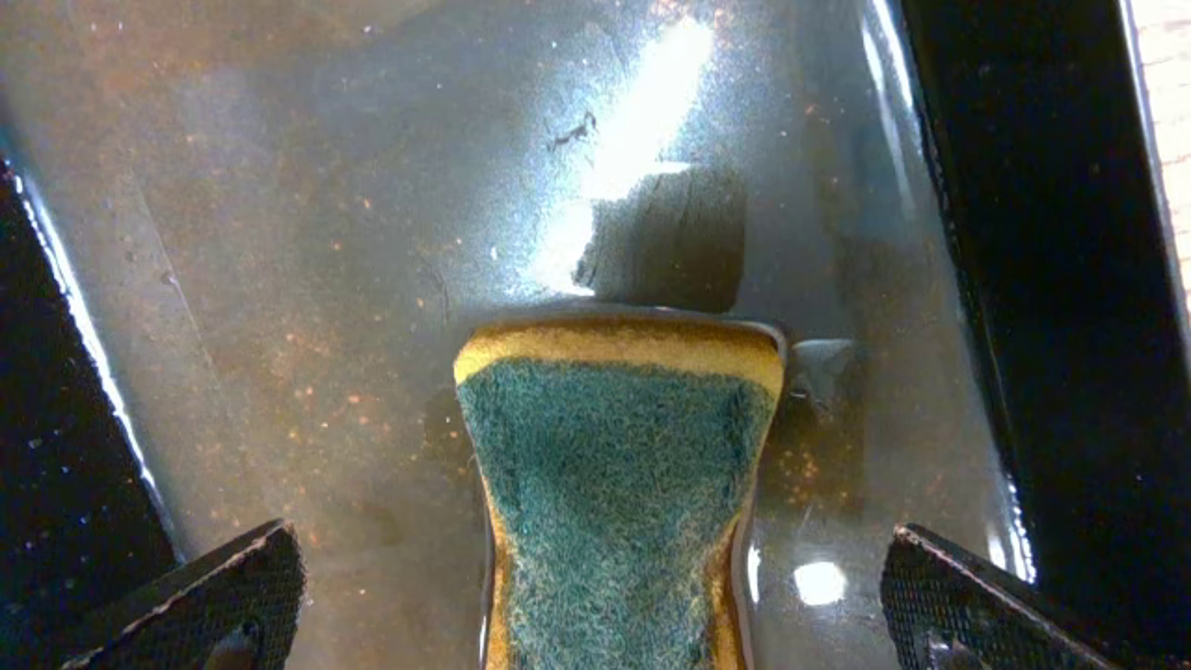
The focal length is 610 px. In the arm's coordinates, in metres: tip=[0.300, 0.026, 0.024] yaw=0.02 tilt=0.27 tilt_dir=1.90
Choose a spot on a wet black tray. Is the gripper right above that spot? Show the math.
Wet black tray: pixel (280, 222)
Going straight down, the gripper lands at: (594, 520)
Gap right in the image ≈ -0.068 m
Gap up in the image ≈ 0.051 m
Image right, in the arm's axes = (cos(yaw), sin(yaw)) = (cos(0.02), sin(0.02)) = (1.000, 0.020)
Image up, in the arm's axes = (-sin(yaw), cos(yaw)) = (-0.020, 1.000)
Move = gap right × image right + gap up × image up = -0.068 × (1.000, 0.020) + 0.051 × (-0.020, 1.000) = (-0.069, 0.050) m
Goal = tip + move = (0.300, 0.026) + (-0.069, 0.050) = (0.231, 0.076) m
Distance to move = √((-0.069)² + 0.050²) = 0.085 m
Lined up (within 0.02 m)? 0.085 ≥ 0.02, so no
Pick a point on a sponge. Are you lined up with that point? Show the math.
Sponge: pixel (624, 464)
Going straight down, the gripper lands at: (594, 520)
Gap right in the image ≈ 0.005 m
Gap up in the image ≈ 0.010 m
Image right, in the arm's axes = (cos(yaw), sin(yaw)) = (cos(0.02), sin(0.02)) = (1.000, 0.020)
Image up, in the arm's axes = (-sin(yaw), cos(yaw)) = (-0.020, 1.000)
Move = gap right × image right + gap up × image up = 0.005 × (1.000, 0.020) + 0.010 × (-0.020, 1.000) = (0.005, 0.010) m
Goal = tip + move = (0.300, 0.026) + (0.005, 0.010) = (0.305, 0.036) m
Distance to move = √(0.005² + 0.010²) = 0.011 m
Lined up (within 0.02 m)? 0.011 < 0.02, so yes
